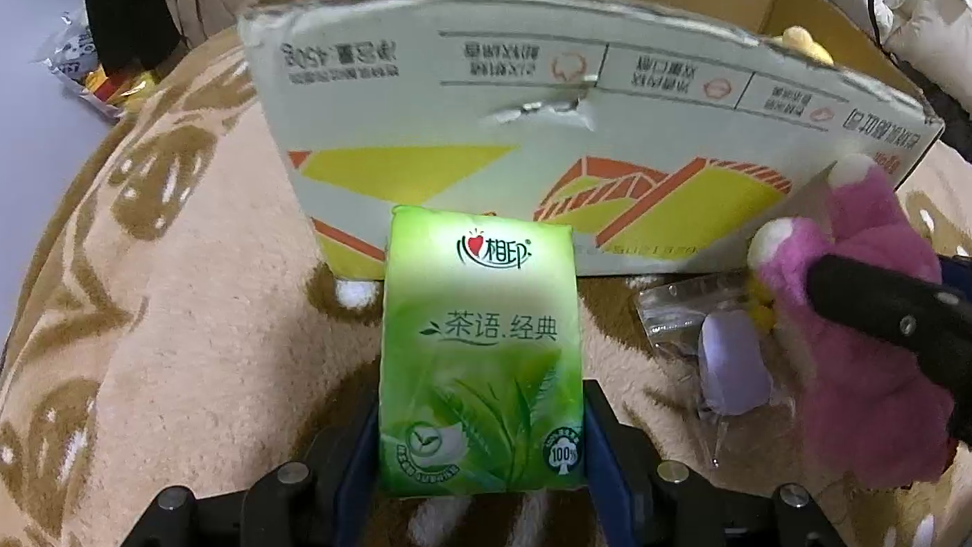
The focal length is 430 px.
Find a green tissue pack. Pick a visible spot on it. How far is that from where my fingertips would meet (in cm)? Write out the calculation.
Where the fingertips would meet: at (481, 390), depth ≈ 13.1 cm
Green tissue pack: at (482, 404), depth ≈ 9.6 cm
Forward = object depth − fingertip depth = 9.6 − 13.1 = -3.5 cm
Right of the fingertips ≈ 0.0 cm
Down from the fingertips ≈ -0.6 cm
Straight-line distance = √(forward² + right² + down²) = √((-3.5)² + 0.0² + (-0.6)²) = 3.6 cm
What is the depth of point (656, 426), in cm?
14.5
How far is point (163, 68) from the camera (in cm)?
64.8
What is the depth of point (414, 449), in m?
0.090
